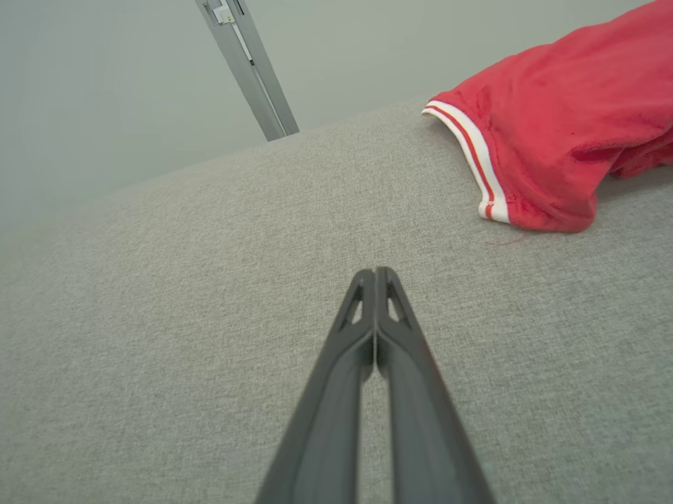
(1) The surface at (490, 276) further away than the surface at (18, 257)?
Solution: No.
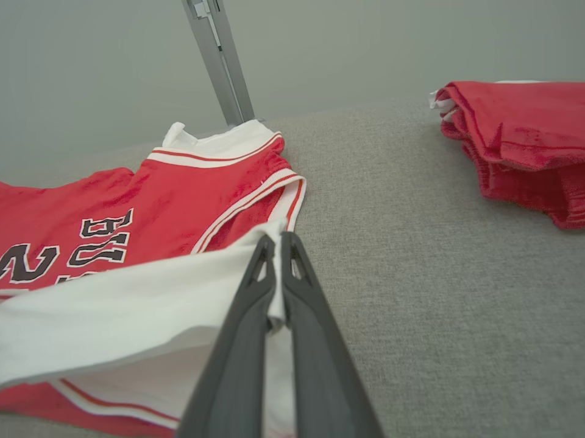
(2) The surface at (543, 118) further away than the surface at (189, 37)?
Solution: No.
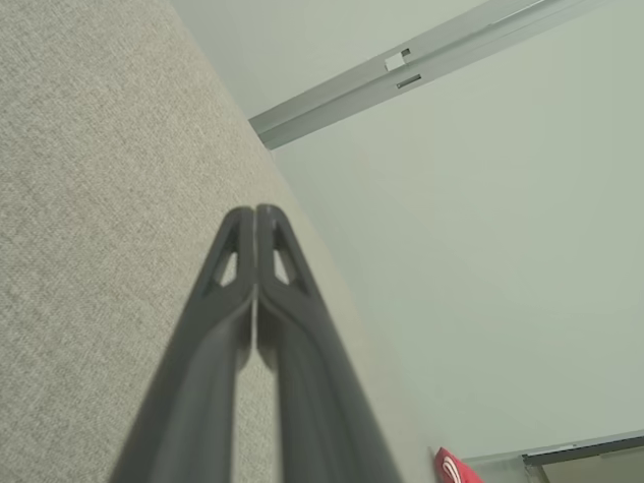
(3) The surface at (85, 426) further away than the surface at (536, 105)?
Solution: No.
